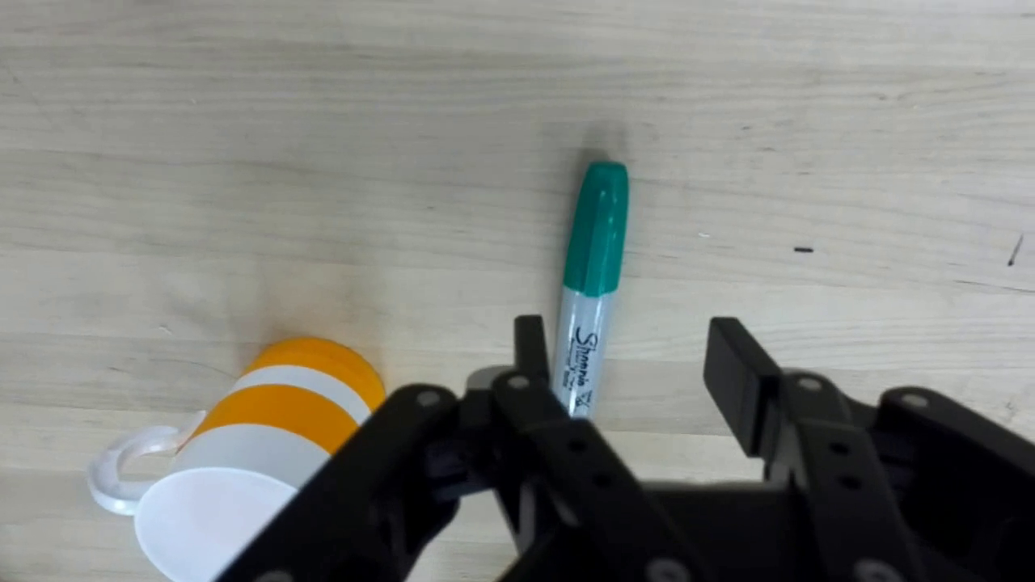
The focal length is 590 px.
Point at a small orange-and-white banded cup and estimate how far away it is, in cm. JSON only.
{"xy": [253, 447], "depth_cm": 20.5}
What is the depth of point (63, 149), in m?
0.228
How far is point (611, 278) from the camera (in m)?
0.239
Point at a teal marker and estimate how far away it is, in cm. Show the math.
Pixel: (594, 245)
Endpoints: (564, 284), (615, 292)
Size in pixels = sqrt((615 - 564)^2 + (292 - 284)^2) = 52 px
Actual size: about 2.1 cm
Depth = focal length * actual size / size in pixels = 590 * 2.1 / 52 = 23.8 cm
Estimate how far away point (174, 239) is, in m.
0.246
